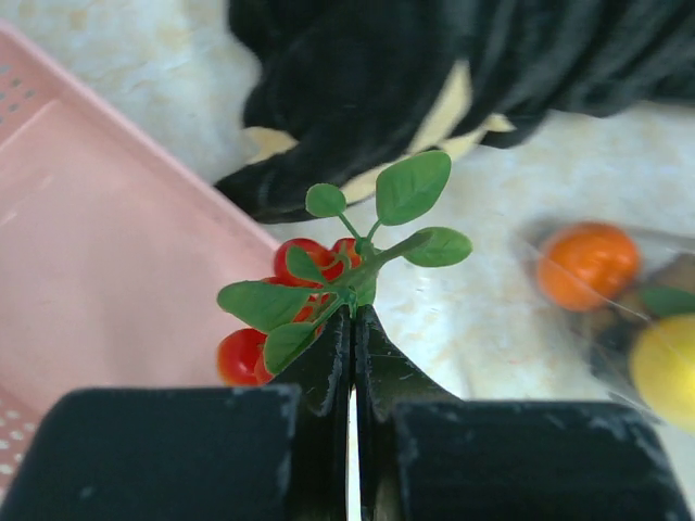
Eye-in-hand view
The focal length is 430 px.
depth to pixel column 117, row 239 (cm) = 33
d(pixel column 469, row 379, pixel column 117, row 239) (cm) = 32
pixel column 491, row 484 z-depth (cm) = 3
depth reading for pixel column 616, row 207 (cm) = 44
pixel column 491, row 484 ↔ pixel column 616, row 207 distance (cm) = 49
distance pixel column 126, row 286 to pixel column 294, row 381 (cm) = 29
